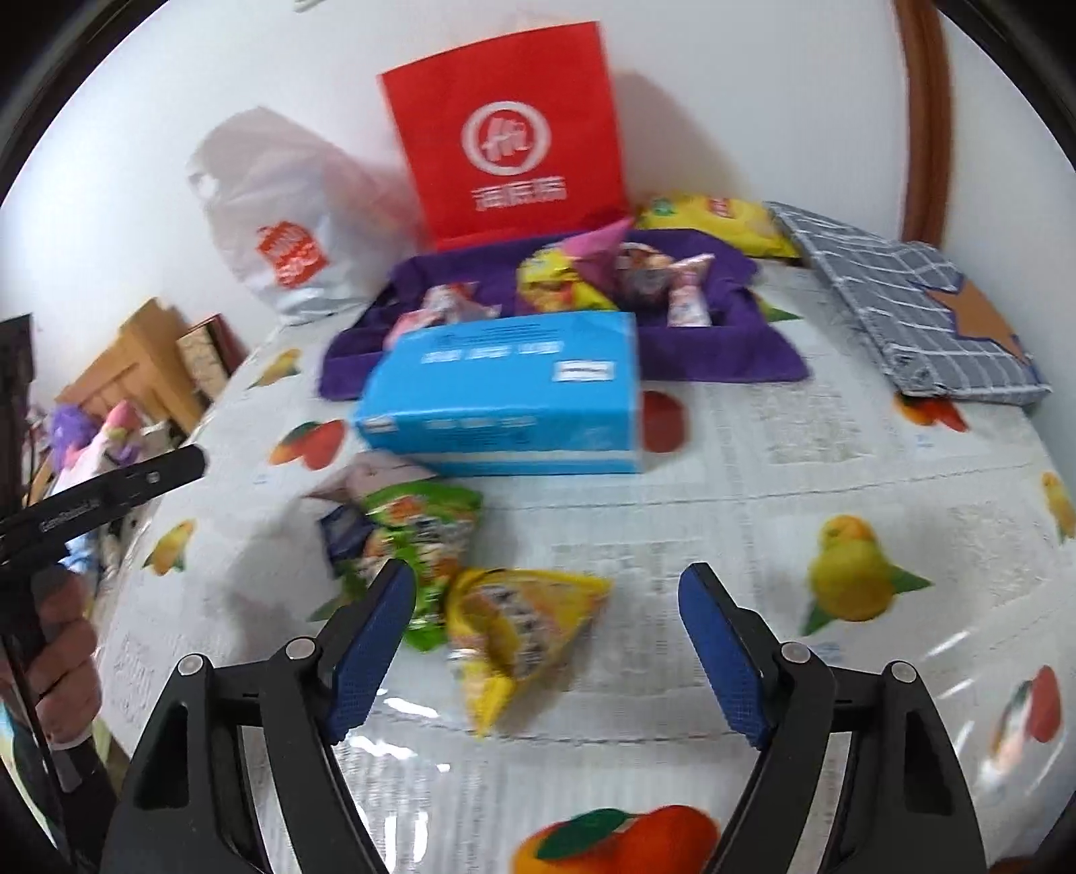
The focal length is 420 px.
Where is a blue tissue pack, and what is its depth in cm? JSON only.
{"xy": [524, 392], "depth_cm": 19.8}
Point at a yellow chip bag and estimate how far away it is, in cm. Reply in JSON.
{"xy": [510, 623], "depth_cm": 14.4}
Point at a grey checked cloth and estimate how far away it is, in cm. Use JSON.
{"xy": [875, 274], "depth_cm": 30.8}
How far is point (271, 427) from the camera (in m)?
0.326
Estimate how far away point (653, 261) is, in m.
0.270
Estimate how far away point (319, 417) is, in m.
0.317
